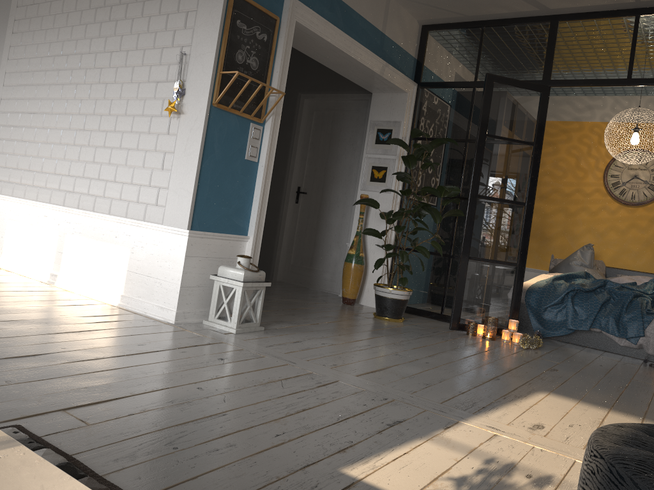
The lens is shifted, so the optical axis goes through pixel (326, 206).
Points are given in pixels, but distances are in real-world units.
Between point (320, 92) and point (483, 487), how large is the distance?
17.9ft

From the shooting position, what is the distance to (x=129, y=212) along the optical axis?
3.88m

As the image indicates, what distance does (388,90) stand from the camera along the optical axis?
19.1ft

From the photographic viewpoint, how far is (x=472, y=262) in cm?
502

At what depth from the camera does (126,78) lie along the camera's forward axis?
4065 mm

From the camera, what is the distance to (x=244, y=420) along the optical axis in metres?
2.07

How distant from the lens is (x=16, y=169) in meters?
4.76

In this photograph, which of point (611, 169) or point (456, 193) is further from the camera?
point (611, 169)

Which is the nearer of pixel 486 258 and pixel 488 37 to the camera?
pixel 486 258

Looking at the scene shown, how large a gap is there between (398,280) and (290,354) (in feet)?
6.84

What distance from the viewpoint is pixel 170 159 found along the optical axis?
371 centimetres

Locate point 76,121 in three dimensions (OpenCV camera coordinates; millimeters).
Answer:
(-1930, -654, 4351)

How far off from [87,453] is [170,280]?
202 centimetres

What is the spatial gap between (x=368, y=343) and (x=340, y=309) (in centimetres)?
139

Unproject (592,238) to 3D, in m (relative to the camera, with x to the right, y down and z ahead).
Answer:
(3.42, 0.41, 7.28)

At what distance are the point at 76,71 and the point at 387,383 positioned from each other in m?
3.37

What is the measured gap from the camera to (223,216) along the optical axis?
3.83 meters

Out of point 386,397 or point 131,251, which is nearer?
point 386,397

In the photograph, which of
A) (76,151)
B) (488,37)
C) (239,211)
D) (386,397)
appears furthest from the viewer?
(488,37)

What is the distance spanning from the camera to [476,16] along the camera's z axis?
5531mm

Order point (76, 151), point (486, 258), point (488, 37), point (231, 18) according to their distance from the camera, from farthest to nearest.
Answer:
point (488, 37) > point (486, 258) > point (76, 151) > point (231, 18)

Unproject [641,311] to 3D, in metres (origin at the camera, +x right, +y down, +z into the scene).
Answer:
(2.75, 0.92, 4.95)

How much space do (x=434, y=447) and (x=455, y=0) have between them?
4.30 m
